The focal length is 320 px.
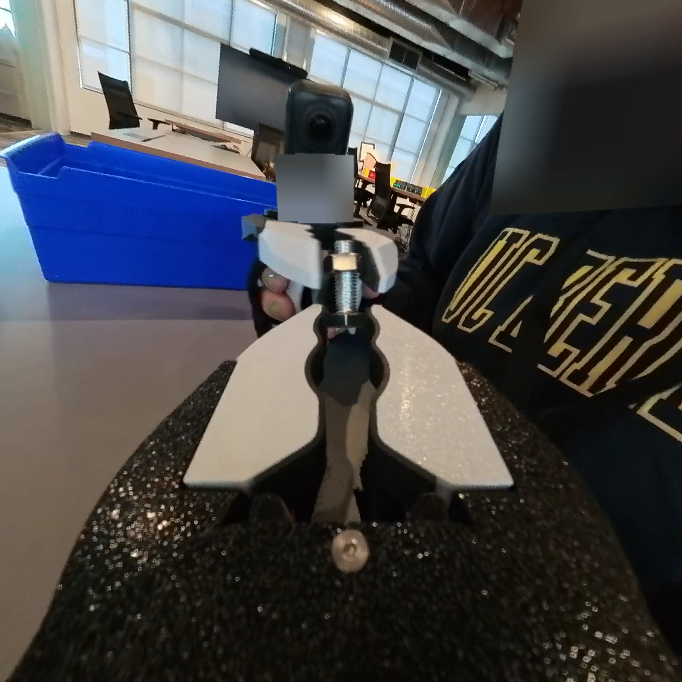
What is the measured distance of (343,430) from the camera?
0.755ft

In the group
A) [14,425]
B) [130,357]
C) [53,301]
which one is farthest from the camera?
[53,301]

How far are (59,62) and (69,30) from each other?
1.452 feet

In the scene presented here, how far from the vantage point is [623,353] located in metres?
0.164

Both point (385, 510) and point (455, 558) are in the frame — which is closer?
point (455, 558)

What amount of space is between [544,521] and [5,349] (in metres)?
0.304

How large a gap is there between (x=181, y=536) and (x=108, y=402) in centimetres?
18.4

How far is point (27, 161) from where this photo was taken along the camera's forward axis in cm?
27.5

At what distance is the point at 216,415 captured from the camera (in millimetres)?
78

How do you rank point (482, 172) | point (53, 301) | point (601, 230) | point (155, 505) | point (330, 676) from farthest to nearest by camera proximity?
point (482, 172)
point (53, 301)
point (601, 230)
point (155, 505)
point (330, 676)

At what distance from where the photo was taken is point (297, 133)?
0.211 meters

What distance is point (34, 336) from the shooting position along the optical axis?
230 mm

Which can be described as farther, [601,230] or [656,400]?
[601,230]

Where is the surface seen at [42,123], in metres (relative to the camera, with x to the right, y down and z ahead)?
(-3.991, -2.915, 4.203)

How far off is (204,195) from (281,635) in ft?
1.080

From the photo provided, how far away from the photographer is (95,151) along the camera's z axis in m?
0.393

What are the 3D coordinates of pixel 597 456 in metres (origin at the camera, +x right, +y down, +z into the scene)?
(0.126, 0.057, 0.155)

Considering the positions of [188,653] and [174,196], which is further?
[174,196]

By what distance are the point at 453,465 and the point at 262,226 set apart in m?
0.148

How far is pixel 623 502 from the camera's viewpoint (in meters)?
0.147

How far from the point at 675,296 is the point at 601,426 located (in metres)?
0.075

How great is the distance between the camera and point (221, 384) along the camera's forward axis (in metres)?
0.087

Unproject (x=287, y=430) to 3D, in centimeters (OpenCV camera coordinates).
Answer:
(-1.2, 2.1, 7.5)
